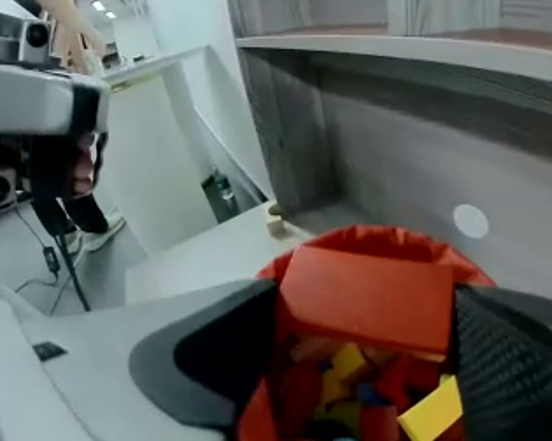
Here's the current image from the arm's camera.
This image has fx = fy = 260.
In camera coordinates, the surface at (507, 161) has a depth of 17.5 centimetres.
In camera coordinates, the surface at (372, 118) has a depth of 32.0 centimetres.
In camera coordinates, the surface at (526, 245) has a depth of 19.8 centimetres.
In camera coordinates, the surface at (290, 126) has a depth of 42.3 centimetres.
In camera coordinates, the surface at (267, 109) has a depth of 39.5 centimetres.
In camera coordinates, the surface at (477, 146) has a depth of 19.7 centimetres.
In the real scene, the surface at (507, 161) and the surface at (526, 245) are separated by 10.0 centimetres, point to point.
